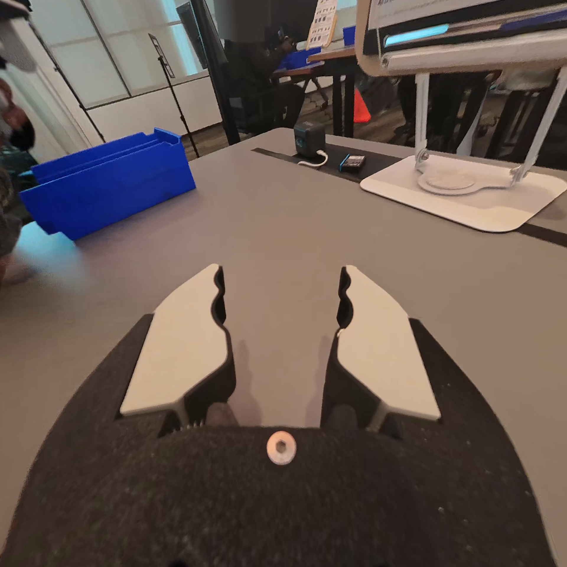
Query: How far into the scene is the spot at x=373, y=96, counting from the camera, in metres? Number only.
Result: 2.331
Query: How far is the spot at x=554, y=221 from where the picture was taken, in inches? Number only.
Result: 10.6
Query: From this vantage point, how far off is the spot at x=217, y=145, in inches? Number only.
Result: 148.3
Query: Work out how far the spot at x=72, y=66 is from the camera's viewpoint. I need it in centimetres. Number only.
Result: 333.9
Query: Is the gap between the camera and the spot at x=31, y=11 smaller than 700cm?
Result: yes
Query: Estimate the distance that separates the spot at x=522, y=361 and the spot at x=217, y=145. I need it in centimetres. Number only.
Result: 441.0
